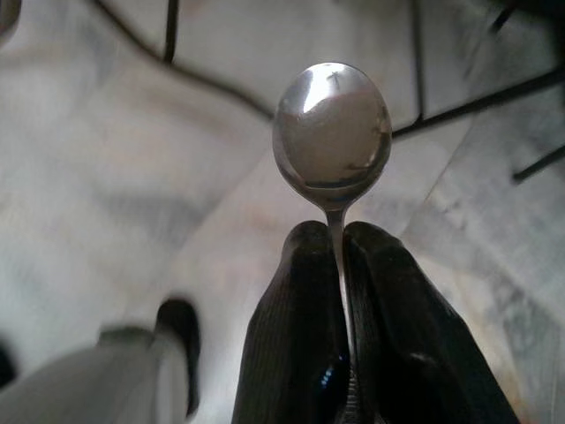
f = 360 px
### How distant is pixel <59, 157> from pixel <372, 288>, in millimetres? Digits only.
687

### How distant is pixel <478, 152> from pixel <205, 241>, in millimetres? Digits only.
646

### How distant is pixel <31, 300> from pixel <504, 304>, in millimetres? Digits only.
869

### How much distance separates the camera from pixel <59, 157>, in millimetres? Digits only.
618

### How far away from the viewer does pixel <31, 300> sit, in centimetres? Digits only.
56.7

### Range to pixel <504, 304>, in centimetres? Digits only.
71.7

